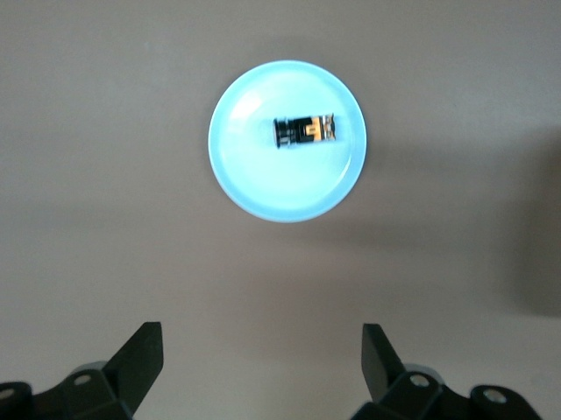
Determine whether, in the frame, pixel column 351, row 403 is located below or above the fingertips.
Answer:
Pixel column 351, row 403 appears below the fingertips in the frame.
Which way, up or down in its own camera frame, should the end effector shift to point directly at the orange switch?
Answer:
The answer is up.
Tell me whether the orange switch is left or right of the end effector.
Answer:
Right, that's it.
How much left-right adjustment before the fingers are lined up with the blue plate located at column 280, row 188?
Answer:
Best guess: 7mm to the right.
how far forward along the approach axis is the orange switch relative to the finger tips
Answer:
The orange switch: 224mm.
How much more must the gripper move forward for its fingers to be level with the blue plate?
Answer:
About 271mm, forward only.
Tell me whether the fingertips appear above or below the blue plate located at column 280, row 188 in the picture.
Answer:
The fingertips appear below the blue plate located at column 280, row 188 in the picture.
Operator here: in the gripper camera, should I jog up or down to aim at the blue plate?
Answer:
Go up.
